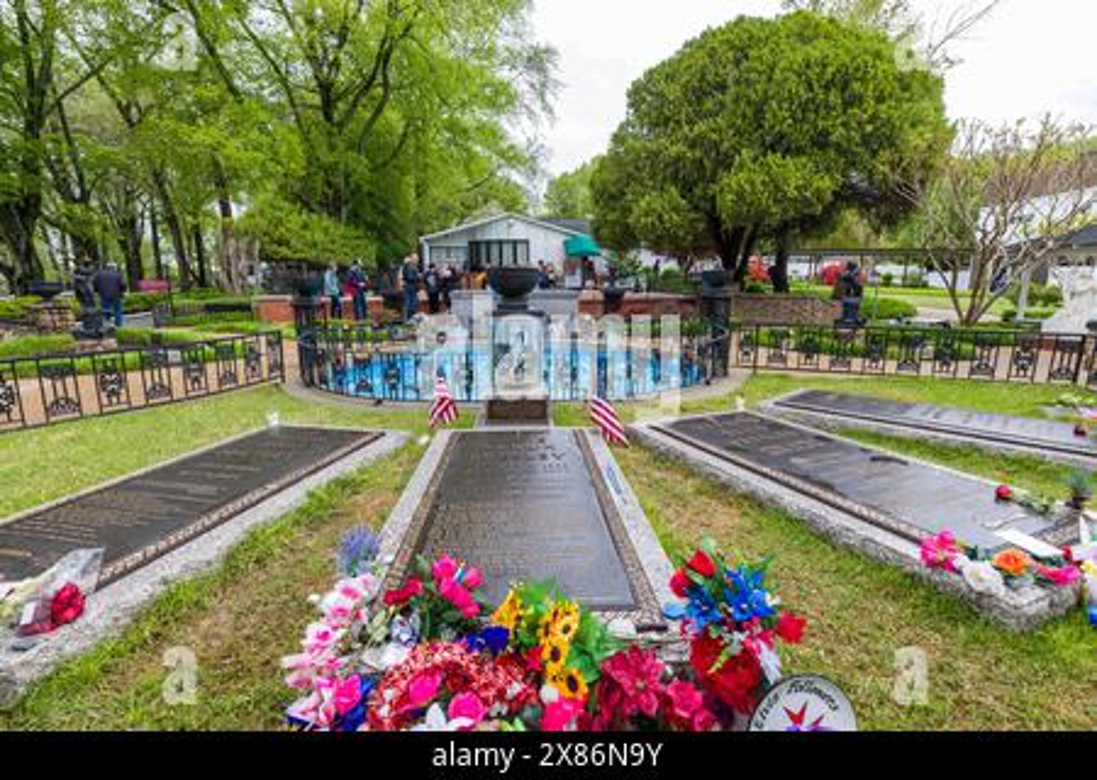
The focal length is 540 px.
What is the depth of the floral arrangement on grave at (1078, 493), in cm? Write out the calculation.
Edge pixels: (1081, 469), (1079, 511)
Actual size ≈ 31.1 cm
Size in pixels = √((1081 - 1079)² + (511 - 469)²) = 42 px
Distance from the camera = focal length · actual size / size in pixels = 540 · 31.1 / 42 = 399.9 cm
